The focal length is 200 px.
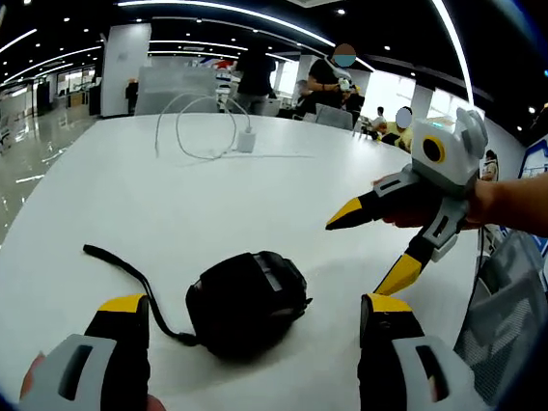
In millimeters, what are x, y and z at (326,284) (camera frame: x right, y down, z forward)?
(65, 96, 230)

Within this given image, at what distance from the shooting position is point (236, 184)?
0.380 metres

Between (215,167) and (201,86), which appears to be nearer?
(215,167)

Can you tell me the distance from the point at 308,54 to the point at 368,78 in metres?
2.075

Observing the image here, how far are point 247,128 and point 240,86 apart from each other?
79.31 inches

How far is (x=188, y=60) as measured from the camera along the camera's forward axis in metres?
4.549

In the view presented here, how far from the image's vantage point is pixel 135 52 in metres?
2.744

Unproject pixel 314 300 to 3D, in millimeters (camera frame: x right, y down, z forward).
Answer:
(46, 106, 207)

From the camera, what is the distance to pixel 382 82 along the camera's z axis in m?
4.827

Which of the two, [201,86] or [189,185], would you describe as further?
[201,86]

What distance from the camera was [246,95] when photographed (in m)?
2.130

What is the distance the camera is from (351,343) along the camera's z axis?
6.49 inches

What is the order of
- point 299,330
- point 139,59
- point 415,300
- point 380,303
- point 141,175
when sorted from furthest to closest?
point 139,59, point 141,175, point 415,300, point 299,330, point 380,303

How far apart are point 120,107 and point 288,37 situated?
14.675 feet

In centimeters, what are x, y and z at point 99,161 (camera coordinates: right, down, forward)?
(-41.6, -10.4, 34.7)

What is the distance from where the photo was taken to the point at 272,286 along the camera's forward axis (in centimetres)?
11.4

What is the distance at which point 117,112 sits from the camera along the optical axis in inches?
125.38

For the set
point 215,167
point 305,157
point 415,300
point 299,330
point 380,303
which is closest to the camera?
point 380,303

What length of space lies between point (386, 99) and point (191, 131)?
641.5cm

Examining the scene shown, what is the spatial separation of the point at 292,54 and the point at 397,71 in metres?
3.325

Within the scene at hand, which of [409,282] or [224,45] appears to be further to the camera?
[224,45]

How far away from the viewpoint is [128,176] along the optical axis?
32.6 centimetres

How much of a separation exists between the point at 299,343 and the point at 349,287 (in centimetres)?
10.2
